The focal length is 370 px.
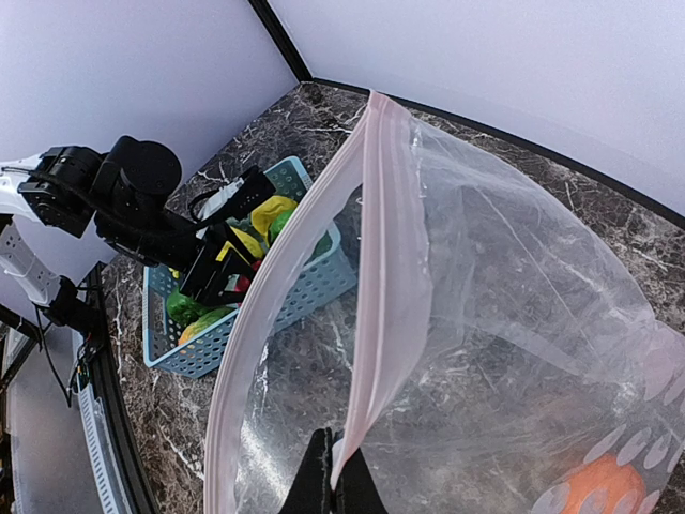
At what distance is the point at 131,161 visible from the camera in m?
0.270

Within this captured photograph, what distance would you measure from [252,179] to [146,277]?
0.895 ft

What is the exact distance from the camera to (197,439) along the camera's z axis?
414 mm

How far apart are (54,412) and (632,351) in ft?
3.182

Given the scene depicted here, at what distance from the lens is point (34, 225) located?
0.682 metres

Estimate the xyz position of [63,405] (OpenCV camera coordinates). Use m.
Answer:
(-0.560, 0.307, 0.579)

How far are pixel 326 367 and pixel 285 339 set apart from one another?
0.239 ft

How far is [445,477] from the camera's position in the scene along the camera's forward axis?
0.941 ft

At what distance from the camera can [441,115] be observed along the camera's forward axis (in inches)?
22.01

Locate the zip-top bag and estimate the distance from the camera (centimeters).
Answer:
(514,321), 33.4 centimeters

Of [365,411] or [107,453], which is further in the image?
[107,453]

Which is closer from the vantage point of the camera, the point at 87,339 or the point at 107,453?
the point at 107,453

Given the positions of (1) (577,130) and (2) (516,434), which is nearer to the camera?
(2) (516,434)

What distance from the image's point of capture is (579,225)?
0.346m

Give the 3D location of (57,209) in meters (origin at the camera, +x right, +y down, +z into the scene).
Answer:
(-0.260, -0.046, 0.277)

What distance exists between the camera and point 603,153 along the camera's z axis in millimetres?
366

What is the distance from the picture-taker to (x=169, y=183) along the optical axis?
0.954 feet

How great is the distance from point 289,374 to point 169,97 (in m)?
0.682
